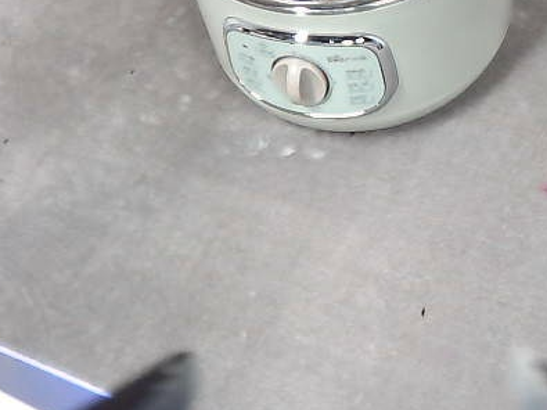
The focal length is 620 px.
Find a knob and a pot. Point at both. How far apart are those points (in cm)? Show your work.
Knob: at (301, 81), depth ~ 41.9 cm
Pot: at (371, 61), depth ~ 40.8 cm
Gap across the image ~ 4.8 cm
Depth gap = 41.9 - 40.8 = 1.1 cm
Straight-line distance = sqrt(gap across the image**2 + depth gap**2) = sqrt(4.8**2 + 1.1**2) = 4.9 cm
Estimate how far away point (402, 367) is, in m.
0.411
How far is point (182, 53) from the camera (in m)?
0.562
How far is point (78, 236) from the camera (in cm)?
48.4
